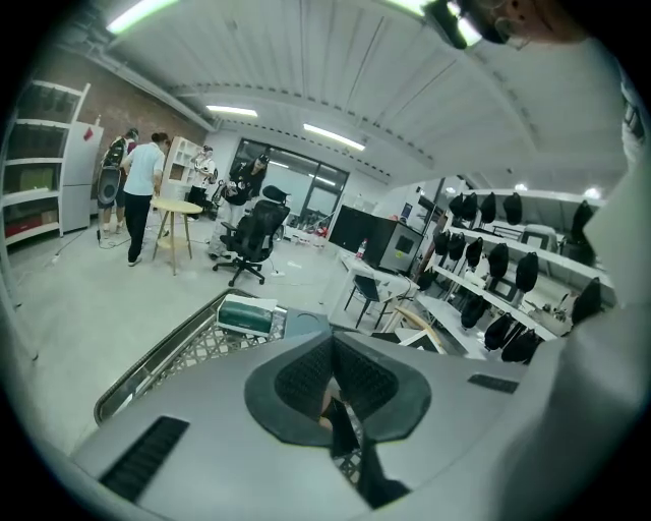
Operator: Say whether the spot at pixel (249, 258) is located less than 3.3 m from the camera that shot this. (yes/no)
Robot: yes
Operator: Which would the camera see as farther away: the spot at pixel (246, 267) or the spot at pixel (445, 190)?
Robot: the spot at pixel (445, 190)
Operator: is the camera less than 2 m away from the spot at pixel (205, 215)
(yes/no)
Robot: no
Operator: What's the camera depth reading for the spot at pixel (336, 127) in m?
Robot: ~2.62 m
Operator: what is distance between the spot at pixel (445, 190) and the spot at pixel (446, 191)
(in m)
Robot: ~0.05 m
Operator: What's the distance to the spot at pixel (446, 191) from the camera position in m?
Robot: ~4.37 m
